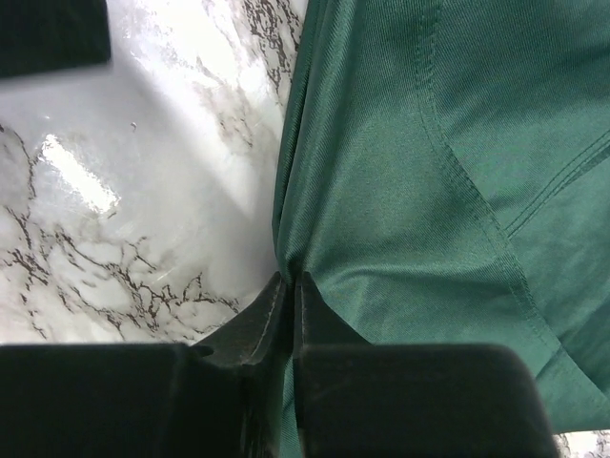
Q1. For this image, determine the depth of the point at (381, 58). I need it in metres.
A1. 0.130 m.

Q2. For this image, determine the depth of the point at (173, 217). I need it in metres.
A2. 0.135 m.

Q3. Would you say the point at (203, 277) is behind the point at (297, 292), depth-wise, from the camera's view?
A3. Yes.

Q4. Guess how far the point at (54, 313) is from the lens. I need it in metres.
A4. 0.134 m.

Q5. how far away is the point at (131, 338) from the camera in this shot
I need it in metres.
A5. 0.144 m.

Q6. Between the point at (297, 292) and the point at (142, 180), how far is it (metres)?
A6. 0.066 m.

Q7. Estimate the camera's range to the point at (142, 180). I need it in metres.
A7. 0.129 m.

